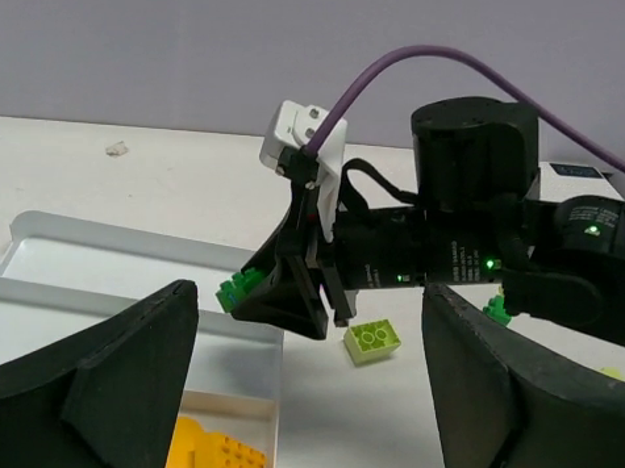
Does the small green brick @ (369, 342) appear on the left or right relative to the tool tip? Right.
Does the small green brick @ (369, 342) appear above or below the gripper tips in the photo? Below.
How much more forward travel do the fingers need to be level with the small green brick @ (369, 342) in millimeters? 164 millimeters.
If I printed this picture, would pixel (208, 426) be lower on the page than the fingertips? Yes.
